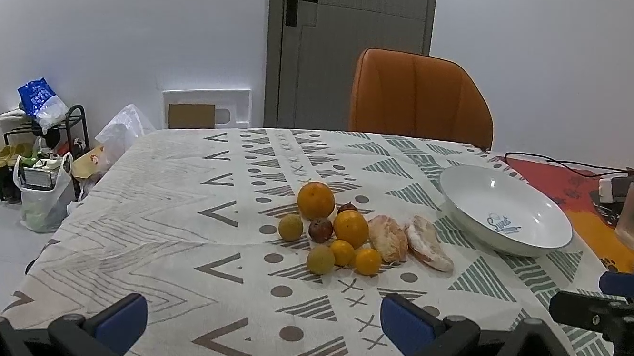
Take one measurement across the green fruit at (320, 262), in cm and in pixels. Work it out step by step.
True span ≈ 2.7 cm
Edges: (320, 245), (320, 274)
Apparent span = 274 − 245 = 29 px
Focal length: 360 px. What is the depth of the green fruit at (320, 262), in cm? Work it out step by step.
Distance = focal length × true span ÷ apparent span = 360 × 2.7 ÷ 29 = 33.5 cm
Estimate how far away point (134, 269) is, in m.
0.312
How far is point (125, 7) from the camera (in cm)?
149.9
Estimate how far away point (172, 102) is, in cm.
174.5
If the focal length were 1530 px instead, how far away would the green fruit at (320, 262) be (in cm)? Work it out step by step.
Distance = focal length × true span ÷ apparent span = 1530 × 2.7 ÷ 29 = 142.4 cm
